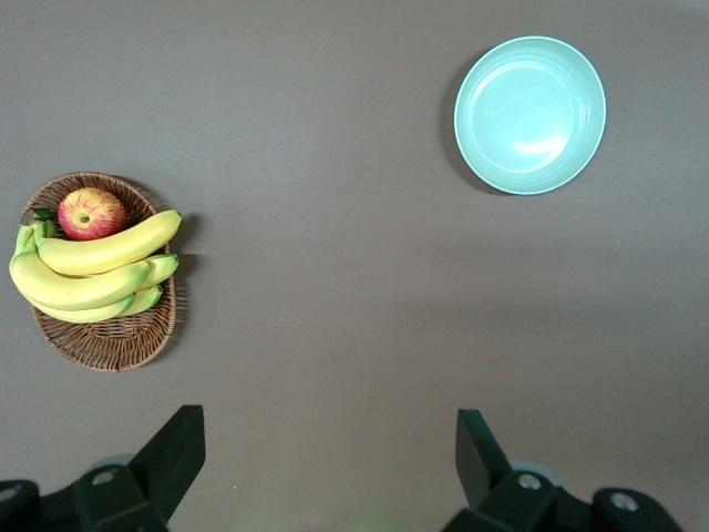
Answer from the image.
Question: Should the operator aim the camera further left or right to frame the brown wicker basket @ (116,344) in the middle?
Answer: Left.

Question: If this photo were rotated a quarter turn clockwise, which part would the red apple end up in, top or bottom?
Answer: Top.

